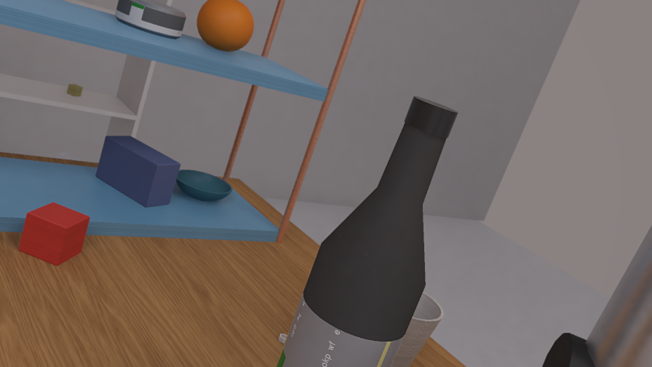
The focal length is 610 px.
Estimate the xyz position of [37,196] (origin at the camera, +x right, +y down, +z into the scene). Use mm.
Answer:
(-348, 15, 737)

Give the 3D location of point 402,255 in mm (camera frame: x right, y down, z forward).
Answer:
(48, 45, 385)

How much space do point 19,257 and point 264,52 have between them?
501 millimetres

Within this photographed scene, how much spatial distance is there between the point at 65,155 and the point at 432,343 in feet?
4.970

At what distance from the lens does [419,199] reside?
391mm

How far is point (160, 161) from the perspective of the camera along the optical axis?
32.15 inches

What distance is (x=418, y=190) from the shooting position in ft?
1.272

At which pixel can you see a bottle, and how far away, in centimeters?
[372, 259], 38.2 centimeters

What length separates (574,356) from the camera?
0.513 m

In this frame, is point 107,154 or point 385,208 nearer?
point 385,208

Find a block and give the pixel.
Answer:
(137, 170)

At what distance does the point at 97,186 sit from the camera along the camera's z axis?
0.828m

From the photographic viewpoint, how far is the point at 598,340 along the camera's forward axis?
511 mm

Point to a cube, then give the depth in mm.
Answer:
[54,233], 628 mm

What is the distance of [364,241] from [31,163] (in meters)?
0.614

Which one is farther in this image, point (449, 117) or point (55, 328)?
point (55, 328)

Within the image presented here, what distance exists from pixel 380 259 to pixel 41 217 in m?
0.408

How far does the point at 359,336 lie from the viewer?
0.388 metres

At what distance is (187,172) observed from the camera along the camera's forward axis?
948 mm

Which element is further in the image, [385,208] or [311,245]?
[311,245]

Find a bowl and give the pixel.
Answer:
(202, 184)
